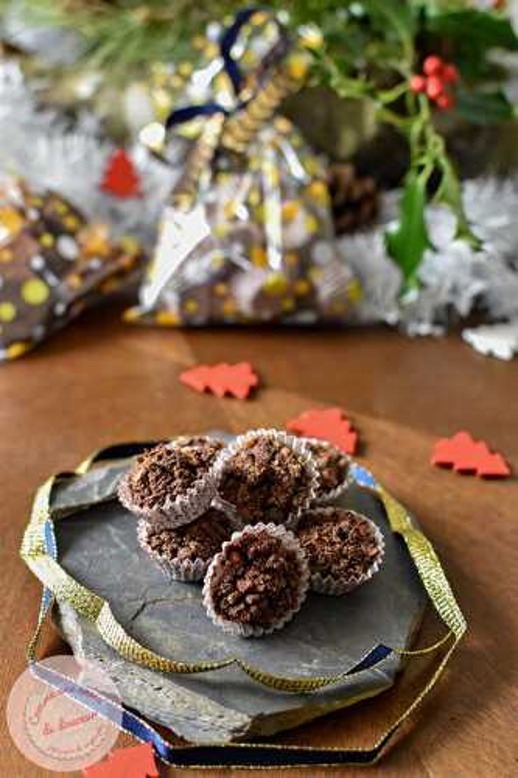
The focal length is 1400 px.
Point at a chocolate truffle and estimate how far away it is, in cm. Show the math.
Position in the image: (257, 581)
Endpoints: (224, 630), (288, 531)
Apparent size = √((288 − 224)² + (630 − 531)²) = 118 px
Physical size ≈ 3.9 cm
Depth = focal length × physical size / apparent size = 1400 × 3.9 / 118 = 46.3 cm
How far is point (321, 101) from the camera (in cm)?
72.9
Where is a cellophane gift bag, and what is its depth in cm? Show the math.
Position in the image: (245, 198)
Endpoints: (245, 322), (248, 11)
Apparent size = √((248 − 245)² + (322 − 11)²) = 311 px
Physical size ≈ 15.2 cm
Depth = focal length × physical size / apparent size = 1400 × 15.2 / 311 = 68.4 cm
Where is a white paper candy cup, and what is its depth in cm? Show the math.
Position in the image: (218, 564)
Endpoints: (224, 630), (291, 532)
Apparent size = √((291 − 224)² + (630 − 532)²) = 119 px
Physical size ≈ 4.0 cm
Depth = focal length × physical size / apparent size = 1400 × 4.0 / 119 = 47.1 cm
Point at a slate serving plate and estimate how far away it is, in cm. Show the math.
Position in the image: (198, 638)
Endpoints: (61, 564), (400, 666)
Apparent size = √((400 − 61)² + (666 − 564)²) = 354 px
Physical size ≈ 12.0 cm
Depth = focal length × physical size / apparent size = 1400 × 12.0 / 354 = 47.5 cm
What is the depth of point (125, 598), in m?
0.485
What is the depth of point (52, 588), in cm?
47.9
